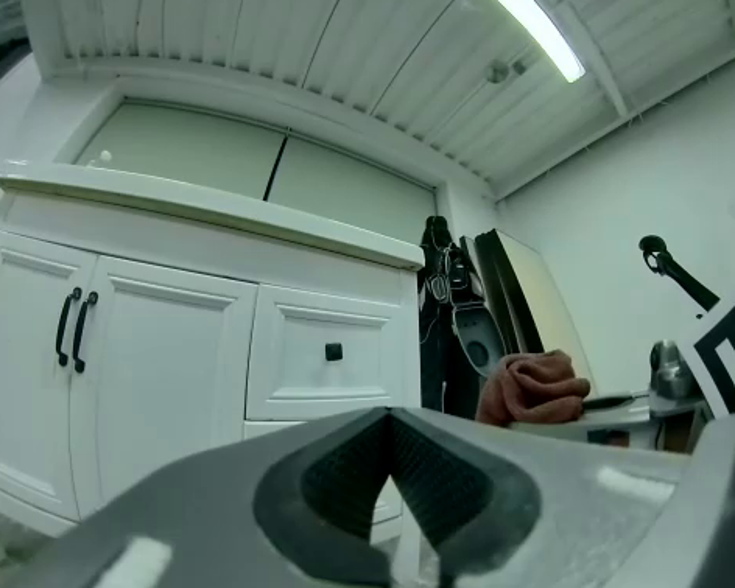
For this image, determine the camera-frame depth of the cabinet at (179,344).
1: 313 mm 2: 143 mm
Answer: 1: 313 mm
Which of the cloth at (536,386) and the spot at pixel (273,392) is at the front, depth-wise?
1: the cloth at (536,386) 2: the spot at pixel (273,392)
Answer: 1: the cloth at (536,386)
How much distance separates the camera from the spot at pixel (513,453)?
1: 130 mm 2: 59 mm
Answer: 2: 59 mm
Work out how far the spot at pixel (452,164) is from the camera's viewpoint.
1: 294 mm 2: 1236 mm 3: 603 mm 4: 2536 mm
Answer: 4: 2536 mm
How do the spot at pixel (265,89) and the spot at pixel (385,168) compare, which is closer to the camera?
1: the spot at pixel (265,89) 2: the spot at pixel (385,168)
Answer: 1: the spot at pixel (265,89)
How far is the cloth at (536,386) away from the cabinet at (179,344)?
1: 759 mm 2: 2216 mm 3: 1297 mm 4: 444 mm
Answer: 4: 444 mm
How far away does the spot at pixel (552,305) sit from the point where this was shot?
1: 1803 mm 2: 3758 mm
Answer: 1: 1803 mm
